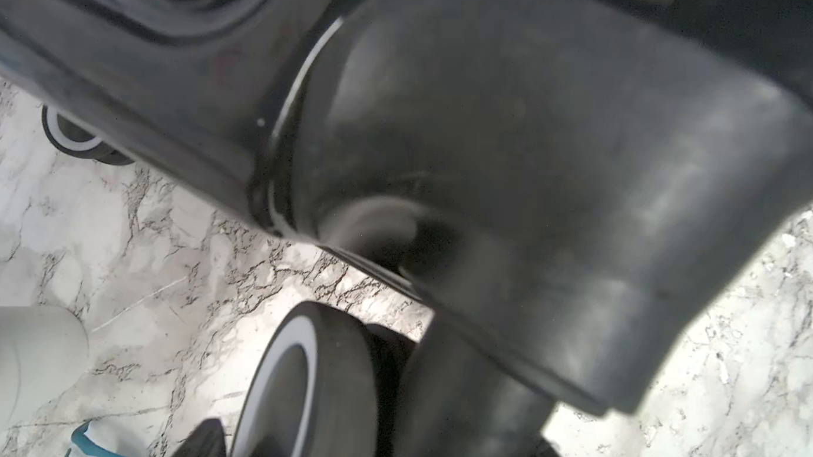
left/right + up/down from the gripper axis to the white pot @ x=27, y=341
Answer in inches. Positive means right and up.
-8.5, -4.1

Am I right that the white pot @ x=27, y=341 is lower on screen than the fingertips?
no

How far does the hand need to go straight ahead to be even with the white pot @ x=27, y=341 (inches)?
5.3

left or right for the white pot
left

